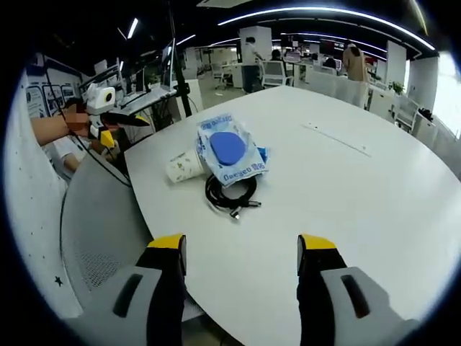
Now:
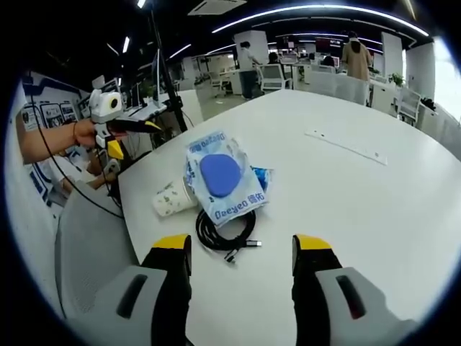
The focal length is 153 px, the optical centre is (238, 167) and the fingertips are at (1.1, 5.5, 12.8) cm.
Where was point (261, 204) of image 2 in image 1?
[262, 171]
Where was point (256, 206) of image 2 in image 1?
[258, 172]
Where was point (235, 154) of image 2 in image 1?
[241, 133]
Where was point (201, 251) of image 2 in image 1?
[208, 210]
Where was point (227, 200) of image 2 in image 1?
[234, 167]
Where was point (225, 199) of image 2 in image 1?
[232, 166]
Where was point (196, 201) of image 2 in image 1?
[206, 168]
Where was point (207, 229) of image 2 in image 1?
[214, 192]
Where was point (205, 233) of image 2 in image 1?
[213, 194]
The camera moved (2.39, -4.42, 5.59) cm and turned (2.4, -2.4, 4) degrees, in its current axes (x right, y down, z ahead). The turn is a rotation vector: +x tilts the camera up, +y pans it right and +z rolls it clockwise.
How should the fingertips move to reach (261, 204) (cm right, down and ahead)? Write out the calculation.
Same point in image 1: (262, 171)
Lens distortion: small
Without the rotation = (262, 171) rotated by (-2.4, 2.4, -4) degrees = (269, 176)
Parallax in y = 176 − 204 = -28 px
Pixels from centre = 176 − 167 = 9 px
Depth = (focal length × move down − pixels from centre × move ahead) ÷ parallax = (153 × (-4.42) − 9 × 5.59) ÷ (-28) = (-676.26 − 50.31) ÷ (-28) = -726.57 ÷ (-28) = 25.9 cm
Right of the camera ≈ 4.1 cm
Down from the camera ≈ 6.4 cm
From the fingertips = (right, down, depth) − fingertips = (4.1, 6.4, 25.9) − (1.1, 5.5, 12.8) = (3.0, 0.9, 13.1) cm
Between the fingers? no
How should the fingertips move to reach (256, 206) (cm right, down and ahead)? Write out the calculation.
Same point in image 1: (258, 172)
Lens distortion: small
Without the rotation = (258, 172) rotated by (-2.4, 2.4, -4) degrees = (265, 177)
Parallax in y = 177 − 206 = -29 px
Pixels from centre = 177 − 167 = 10 px
Depth = (focal length × move down − pixels from centre × move ahead) ÷ parallax = (153 × (-4.42) − 10 × 5.59) ÷ (-29) = (-676.26 − 55.9) ÷ (-29) = -732.16 ÷ (-29) = 25.2 cm
Right of the camera ≈ 3.1 cm
Down from the camera ≈ 6.6 cm
From the fingertips = (right, down, depth) − fingertips = (3.1, 6.6, 25.2) − (1.1, 5.5, 12.8) = (2.0, 1.1, 12.4) cm
Between the fingers? no
